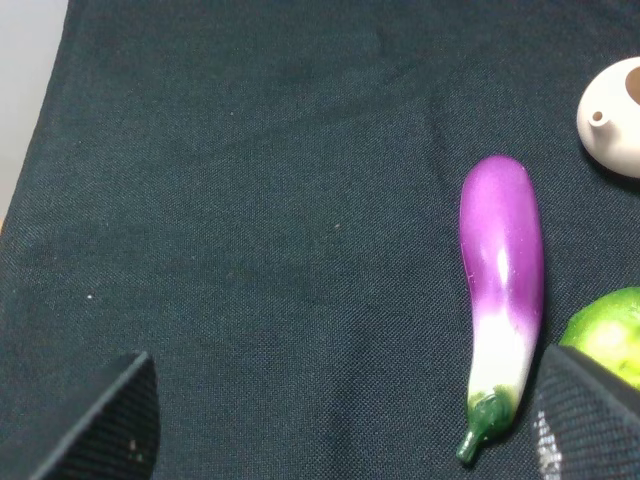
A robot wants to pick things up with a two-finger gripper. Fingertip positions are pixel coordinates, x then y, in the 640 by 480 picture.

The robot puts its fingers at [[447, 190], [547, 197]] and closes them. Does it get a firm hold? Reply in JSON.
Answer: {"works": false, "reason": "off_balance"}

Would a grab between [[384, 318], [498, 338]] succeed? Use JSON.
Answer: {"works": false, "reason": "finger_hits_object"}

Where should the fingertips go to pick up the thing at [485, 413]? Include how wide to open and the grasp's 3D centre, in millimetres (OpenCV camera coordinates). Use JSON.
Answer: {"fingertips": [[446, 293], [558, 304]], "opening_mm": 67, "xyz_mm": [113, 38, 378]}

